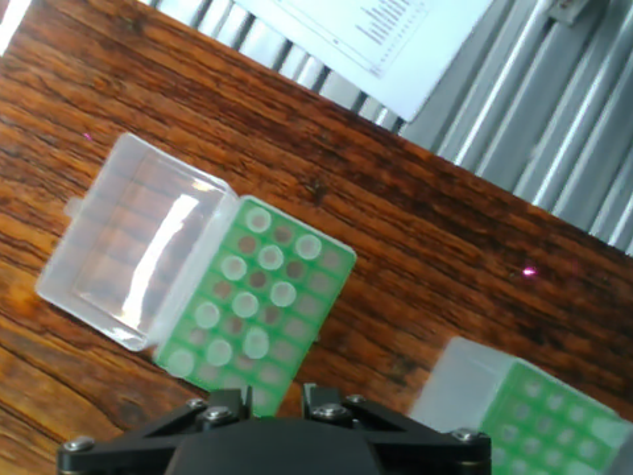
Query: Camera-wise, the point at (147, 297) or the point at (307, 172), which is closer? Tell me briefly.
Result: The point at (147, 297), I think.
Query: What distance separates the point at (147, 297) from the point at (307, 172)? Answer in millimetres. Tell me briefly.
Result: That's roughly 176 mm.
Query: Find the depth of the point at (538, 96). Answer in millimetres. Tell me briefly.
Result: It's roughly 552 mm from the lens.
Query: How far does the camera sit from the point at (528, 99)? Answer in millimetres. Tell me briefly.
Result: About 551 mm from the camera.
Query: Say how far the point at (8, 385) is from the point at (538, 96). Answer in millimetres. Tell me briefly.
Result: roughly 529 mm
